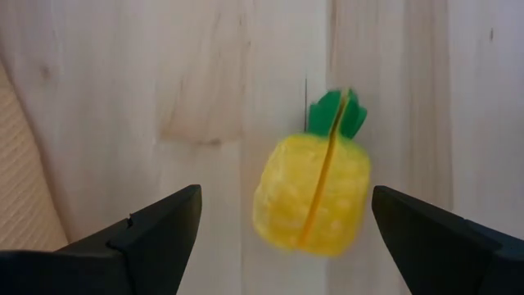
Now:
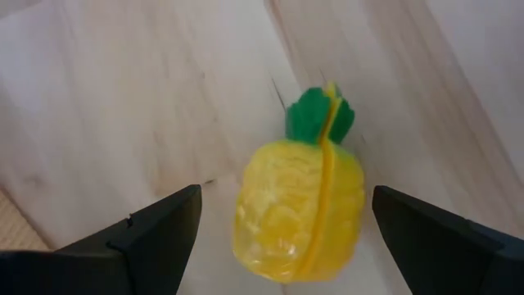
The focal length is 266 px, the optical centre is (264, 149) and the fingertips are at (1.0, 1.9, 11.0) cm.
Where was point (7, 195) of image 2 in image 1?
[8, 73]
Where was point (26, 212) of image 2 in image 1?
[25, 101]
